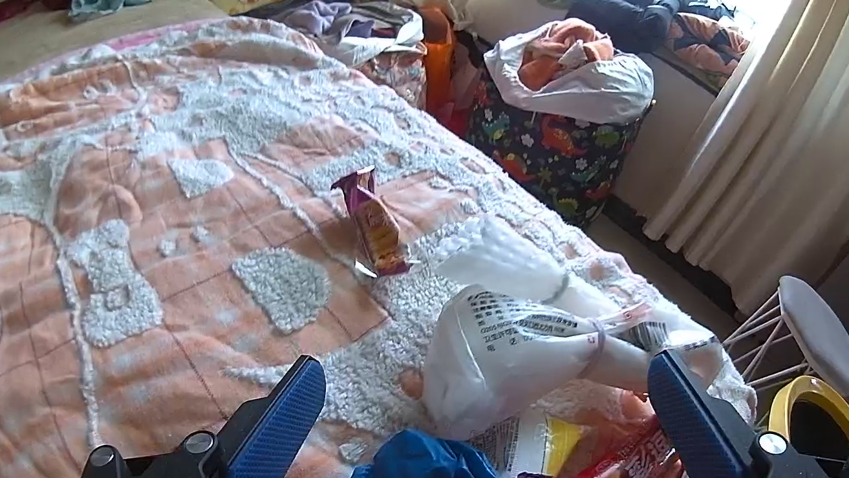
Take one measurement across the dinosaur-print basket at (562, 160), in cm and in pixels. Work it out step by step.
Actual size ~ 49.5 cm
Opposite edges: (468, 125), (618, 175)
Apparent size = sqrt((618 - 468)**2 + (175 - 125)**2) = 158 px
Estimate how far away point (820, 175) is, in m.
0.91
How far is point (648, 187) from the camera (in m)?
1.34
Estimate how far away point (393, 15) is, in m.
1.18
